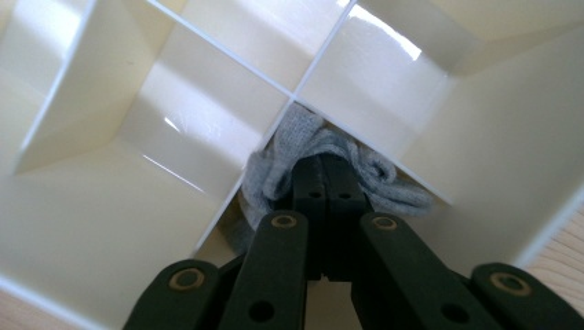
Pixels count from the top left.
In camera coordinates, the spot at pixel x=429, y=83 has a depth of 5.0 inches.
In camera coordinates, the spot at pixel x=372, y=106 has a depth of 5.1 inches.
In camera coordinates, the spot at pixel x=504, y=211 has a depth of 2.9 inches.
